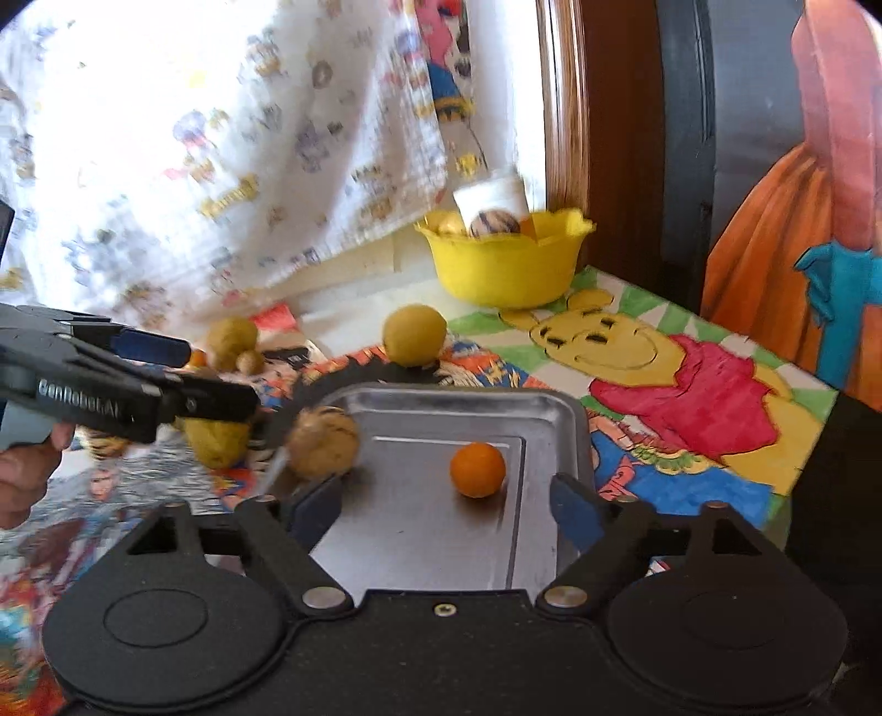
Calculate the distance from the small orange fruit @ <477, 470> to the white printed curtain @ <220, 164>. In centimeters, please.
38.3cm
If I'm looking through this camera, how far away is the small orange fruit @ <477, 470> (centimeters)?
22.8cm
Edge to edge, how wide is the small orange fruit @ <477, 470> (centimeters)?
3.3cm
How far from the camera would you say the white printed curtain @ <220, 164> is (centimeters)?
33.5cm
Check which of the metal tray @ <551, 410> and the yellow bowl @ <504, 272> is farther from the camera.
the yellow bowl
